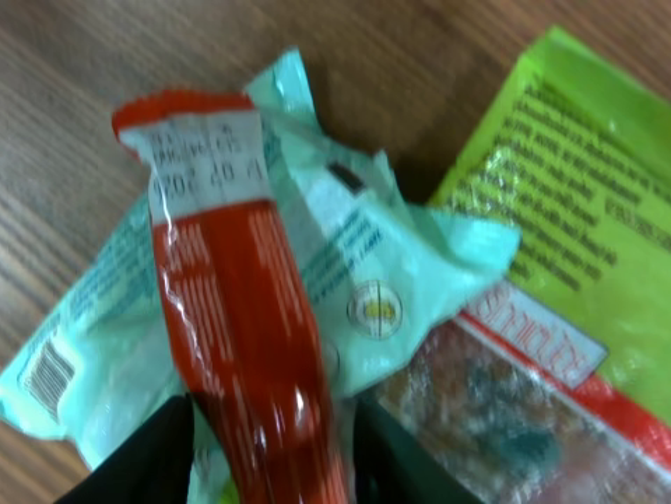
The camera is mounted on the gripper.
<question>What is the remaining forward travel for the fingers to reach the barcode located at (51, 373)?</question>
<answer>The barcode located at (51, 373): 17 millimeters.</answer>
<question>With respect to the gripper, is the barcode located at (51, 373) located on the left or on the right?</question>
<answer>Left for the barcode located at (51, 373).</answer>
